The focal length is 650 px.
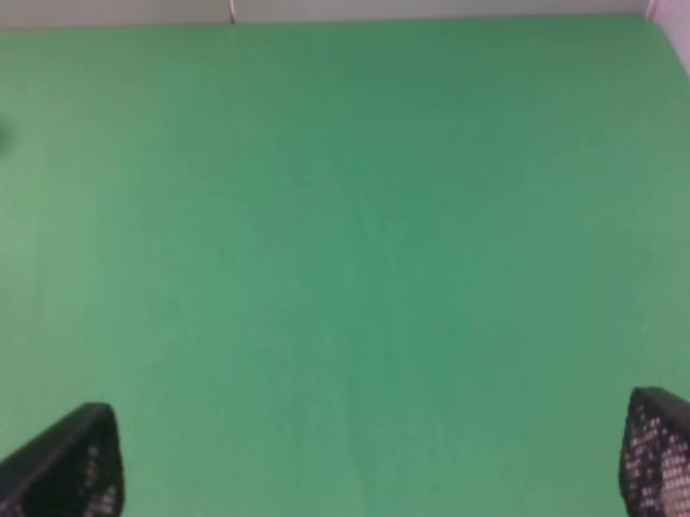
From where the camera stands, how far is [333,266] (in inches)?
17.62

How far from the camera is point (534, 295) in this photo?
431 millimetres

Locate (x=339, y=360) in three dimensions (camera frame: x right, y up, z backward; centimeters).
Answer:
(-0.2, -6.0, -40.1)

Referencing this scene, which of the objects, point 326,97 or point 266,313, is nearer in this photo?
point 266,313

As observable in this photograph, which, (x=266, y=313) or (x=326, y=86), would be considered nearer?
(x=266, y=313)

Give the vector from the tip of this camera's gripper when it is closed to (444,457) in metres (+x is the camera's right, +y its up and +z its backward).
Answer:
(0.052, -0.076, -0.242)

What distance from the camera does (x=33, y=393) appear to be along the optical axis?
15.33 inches

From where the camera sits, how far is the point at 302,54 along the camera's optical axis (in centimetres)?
60.6

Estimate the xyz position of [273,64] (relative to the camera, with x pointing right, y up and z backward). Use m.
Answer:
(-0.063, 0.183, -0.596)

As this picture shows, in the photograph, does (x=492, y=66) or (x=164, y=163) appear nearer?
(x=164, y=163)

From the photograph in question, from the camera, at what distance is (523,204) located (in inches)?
19.05

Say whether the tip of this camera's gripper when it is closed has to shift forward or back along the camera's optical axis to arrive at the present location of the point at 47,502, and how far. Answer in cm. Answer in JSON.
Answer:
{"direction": "back", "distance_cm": 2.5}

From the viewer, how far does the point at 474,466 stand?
14.09 inches

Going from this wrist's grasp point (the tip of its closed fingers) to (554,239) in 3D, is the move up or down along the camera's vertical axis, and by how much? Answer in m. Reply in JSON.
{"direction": "up", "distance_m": 0.048}

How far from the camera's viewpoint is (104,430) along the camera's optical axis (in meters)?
0.113

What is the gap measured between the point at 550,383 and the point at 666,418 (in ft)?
0.987

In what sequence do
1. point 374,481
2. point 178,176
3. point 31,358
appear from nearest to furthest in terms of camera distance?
point 374,481
point 31,358
point 178,176

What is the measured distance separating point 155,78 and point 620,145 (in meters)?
0.399

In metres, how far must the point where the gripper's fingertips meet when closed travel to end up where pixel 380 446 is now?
0.257

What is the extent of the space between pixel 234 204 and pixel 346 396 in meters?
0.180

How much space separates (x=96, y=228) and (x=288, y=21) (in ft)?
0.969

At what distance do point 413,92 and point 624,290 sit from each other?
24.9 centimetres

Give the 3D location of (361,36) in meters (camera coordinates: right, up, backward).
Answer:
(0.019, 0.217, -0.623)

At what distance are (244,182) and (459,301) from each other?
0.624ft

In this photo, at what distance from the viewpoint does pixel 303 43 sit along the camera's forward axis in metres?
0.616

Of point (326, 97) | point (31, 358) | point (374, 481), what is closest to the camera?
point (374, 481)

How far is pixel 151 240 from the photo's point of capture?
0.463 m
